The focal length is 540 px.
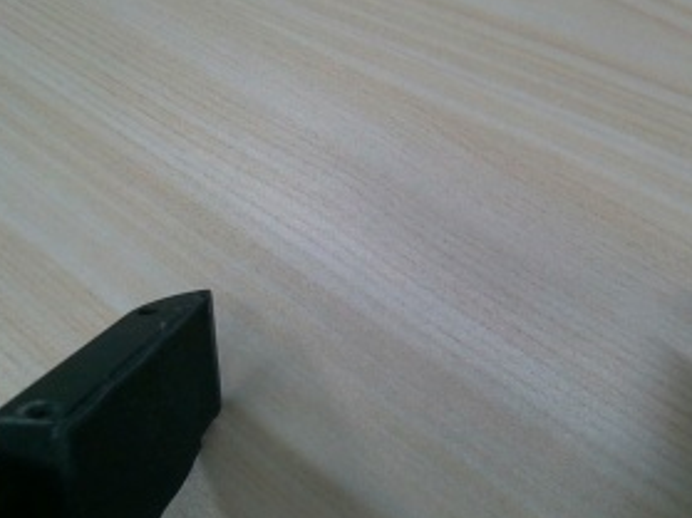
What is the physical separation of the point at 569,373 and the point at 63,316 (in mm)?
101

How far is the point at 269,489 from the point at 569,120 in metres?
0.104

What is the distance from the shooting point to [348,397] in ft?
0.329

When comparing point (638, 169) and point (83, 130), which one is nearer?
point (638, 169)

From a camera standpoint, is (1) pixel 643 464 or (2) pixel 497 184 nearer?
(1) pixel 643 464

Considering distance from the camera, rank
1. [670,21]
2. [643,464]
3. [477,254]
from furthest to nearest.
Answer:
[670,21] → [477,254] → [643,464]

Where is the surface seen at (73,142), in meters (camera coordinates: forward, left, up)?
(0.138, 0.064, 0.028)

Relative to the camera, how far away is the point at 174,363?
0.073 metres

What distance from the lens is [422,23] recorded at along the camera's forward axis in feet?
0.481

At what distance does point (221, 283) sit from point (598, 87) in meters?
0.102

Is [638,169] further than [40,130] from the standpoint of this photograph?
No

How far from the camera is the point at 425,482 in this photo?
9.1 centimetres

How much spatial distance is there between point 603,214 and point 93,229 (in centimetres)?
11.2

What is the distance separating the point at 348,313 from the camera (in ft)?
0.355

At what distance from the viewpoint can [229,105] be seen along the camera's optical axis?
5.46 inches

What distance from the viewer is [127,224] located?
0.125m

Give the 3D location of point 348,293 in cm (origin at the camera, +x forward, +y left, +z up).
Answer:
(11.0, -0.1, -0.7)

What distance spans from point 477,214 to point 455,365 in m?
0.035

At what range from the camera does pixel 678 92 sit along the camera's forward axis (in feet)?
0.412

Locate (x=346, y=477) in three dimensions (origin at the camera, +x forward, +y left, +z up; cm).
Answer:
(9.4, 0.0, -3.8)

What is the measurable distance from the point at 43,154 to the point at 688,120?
0.155 m

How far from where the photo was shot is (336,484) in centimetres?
9.3

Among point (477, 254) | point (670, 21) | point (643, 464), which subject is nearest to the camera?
point (643, 464)
